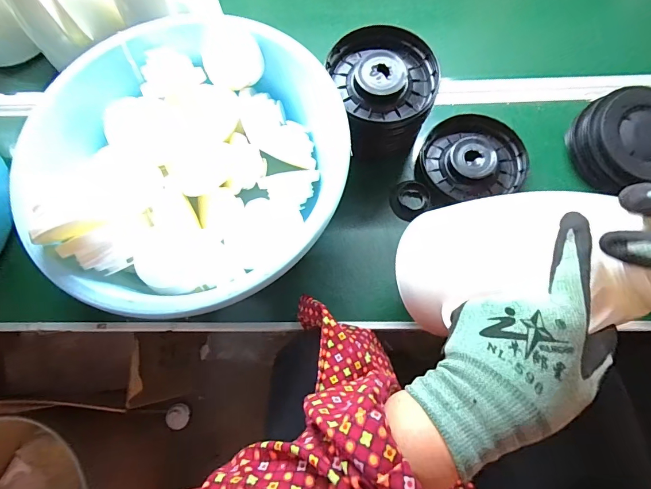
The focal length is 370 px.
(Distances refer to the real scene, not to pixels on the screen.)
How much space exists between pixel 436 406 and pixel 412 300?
0.169 m

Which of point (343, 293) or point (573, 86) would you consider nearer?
point (343, 293)

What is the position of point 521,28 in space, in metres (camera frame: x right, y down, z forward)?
(0.547, -0.603, 1.047)

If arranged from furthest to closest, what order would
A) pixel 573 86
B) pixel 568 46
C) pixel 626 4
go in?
1. pixel 568 46
2. pixel 626 4
3. pixel 573 86

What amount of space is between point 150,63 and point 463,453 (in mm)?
526

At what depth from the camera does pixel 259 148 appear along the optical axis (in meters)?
0.507

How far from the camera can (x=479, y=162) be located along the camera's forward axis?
0.519 metres

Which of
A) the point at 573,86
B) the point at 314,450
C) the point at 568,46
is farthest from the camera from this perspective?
the point at 568,46

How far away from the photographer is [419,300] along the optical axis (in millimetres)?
400

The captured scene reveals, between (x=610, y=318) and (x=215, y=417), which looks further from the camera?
(x=215, y=417)

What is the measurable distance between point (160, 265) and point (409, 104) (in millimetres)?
358

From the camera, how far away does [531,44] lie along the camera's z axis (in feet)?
3.468

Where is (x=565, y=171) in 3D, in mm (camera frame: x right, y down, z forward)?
(343, -105, 540)

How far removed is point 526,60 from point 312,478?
48.32 inches

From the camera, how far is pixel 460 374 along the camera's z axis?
0.828ft

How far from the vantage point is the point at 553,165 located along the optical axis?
0.548 metres

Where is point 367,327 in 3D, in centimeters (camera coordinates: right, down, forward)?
(5.3, 10.5, 47.3)

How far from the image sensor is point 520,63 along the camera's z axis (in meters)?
1.089

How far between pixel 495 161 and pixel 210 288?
0.411m

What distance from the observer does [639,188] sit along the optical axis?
25.2 cm

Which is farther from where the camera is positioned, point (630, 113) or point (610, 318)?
point (630, 113)

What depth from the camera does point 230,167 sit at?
1.633 feet

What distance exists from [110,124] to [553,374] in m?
0.533
